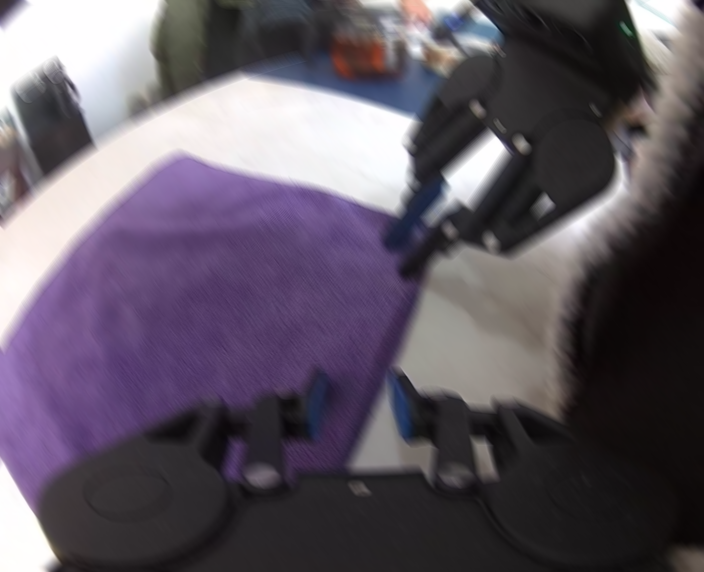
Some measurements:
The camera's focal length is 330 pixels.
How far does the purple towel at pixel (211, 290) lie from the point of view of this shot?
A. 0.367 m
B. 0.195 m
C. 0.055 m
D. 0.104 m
B
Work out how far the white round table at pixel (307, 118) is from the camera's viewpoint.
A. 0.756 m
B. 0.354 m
B
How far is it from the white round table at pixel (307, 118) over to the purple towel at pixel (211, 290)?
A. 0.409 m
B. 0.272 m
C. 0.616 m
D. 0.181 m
B
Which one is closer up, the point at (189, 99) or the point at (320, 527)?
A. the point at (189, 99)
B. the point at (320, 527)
B
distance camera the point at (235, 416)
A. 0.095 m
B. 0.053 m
A
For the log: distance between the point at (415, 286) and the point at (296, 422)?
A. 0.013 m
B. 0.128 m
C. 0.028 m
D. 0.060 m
B
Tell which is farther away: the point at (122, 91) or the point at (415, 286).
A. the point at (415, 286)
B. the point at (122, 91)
B
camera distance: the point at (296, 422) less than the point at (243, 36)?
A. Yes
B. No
A
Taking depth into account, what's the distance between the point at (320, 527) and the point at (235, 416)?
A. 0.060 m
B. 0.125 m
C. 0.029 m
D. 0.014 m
A
